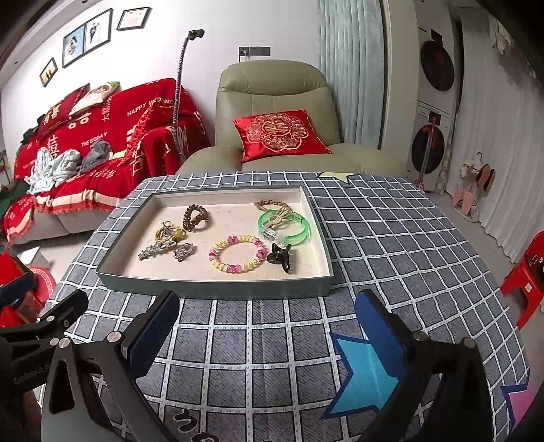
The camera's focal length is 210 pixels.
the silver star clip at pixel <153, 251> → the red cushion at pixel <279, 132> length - 85 centimetres.
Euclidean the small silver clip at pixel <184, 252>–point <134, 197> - 28 centimetres.
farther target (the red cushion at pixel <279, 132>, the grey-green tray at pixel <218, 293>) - The red cushion.
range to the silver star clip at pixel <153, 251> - 27 centimetres.
